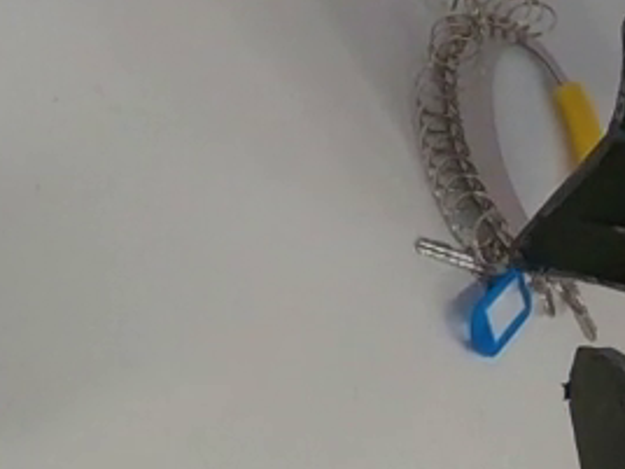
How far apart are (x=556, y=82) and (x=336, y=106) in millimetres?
140

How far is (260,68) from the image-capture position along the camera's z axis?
37.9cm

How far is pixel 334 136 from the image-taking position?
15.26 inches

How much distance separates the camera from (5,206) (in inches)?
11.80

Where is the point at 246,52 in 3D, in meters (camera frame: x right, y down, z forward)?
(-0.025, -0.068, 0.379)

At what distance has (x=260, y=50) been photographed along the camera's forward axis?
0.383 meters

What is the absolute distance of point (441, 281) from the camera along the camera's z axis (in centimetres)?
39.1

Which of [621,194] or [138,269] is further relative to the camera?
[621,194]

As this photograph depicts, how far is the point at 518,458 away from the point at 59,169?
199 mm

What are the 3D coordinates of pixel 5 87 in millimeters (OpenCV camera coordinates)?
(-97, -46, 315)

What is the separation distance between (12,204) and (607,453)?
0.704 feet

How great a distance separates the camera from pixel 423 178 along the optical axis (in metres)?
0.406

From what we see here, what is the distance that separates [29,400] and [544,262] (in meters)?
0.196

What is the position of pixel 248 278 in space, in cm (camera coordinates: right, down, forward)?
(-2.2, 1.5, 34.0)

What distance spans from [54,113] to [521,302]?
19.9 centimetres

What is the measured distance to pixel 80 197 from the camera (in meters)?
0.315

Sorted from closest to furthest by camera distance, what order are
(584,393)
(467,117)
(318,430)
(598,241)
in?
1. (584,393)
2. (318,430)
3. (598,241)
4. (467,117)

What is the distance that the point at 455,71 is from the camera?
44.1cm

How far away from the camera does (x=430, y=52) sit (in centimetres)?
43.9

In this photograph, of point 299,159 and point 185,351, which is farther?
point 299,159

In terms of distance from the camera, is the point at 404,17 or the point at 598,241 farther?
the point at 404,17

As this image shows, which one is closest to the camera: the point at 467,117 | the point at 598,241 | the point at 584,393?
the point at 584,393

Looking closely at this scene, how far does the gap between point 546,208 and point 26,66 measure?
0.187 m
